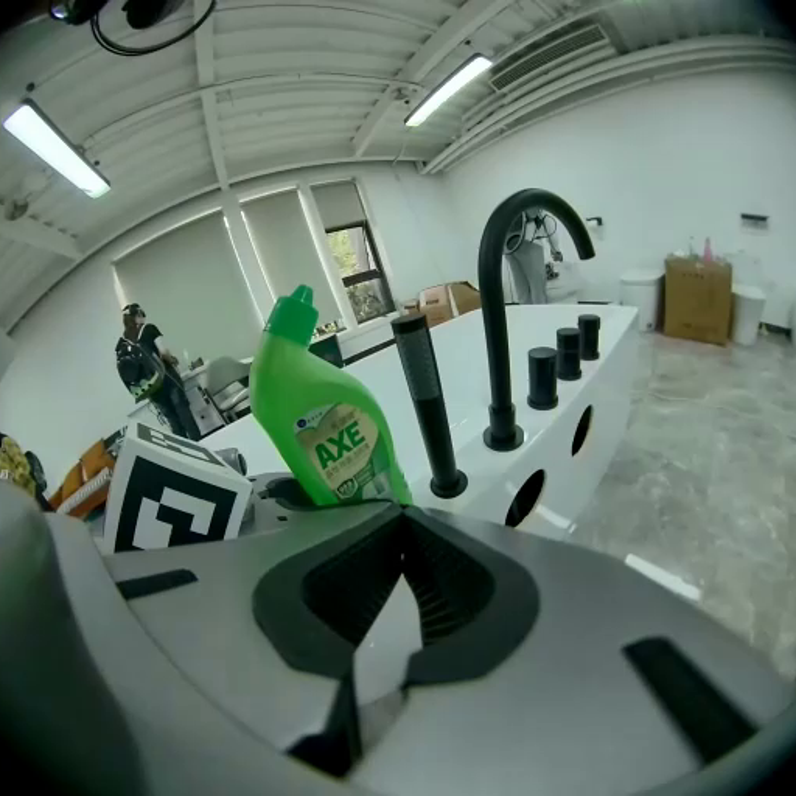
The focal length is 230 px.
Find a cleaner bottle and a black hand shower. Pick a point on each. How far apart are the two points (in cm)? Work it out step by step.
Cleaner bottle: pixel (314, 409), depth ≈ 14.3 cm
Black hand shower: pixel (425, 409), depth ≈ 19.5 cm
Gap across the image ≈ 7.4 cm
Depth gap = 19.5 - 14.3 = 5.2 cm
Straight-line distance = √(gap across the image² + depth gap²) = √(7.4² + 5.2²) = 9.0 cm
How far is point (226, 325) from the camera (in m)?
2.39
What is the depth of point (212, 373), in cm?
169.7
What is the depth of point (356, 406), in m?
0.16
